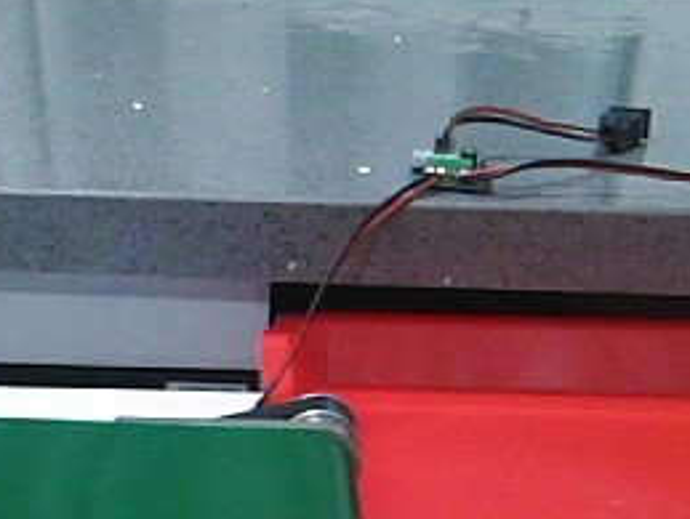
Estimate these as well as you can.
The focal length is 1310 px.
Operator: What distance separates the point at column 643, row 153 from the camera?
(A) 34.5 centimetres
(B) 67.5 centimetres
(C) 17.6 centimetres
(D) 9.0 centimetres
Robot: B
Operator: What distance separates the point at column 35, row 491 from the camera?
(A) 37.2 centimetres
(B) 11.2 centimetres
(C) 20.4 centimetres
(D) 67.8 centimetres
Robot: A
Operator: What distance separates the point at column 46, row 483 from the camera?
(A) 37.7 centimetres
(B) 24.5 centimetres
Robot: A
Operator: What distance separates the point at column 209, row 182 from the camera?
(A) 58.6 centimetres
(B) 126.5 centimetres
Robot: A
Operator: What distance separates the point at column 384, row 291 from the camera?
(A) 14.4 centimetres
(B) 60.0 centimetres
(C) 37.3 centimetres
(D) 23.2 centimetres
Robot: B
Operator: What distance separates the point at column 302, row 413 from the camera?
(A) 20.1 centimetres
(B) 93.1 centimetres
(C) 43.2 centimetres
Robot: C
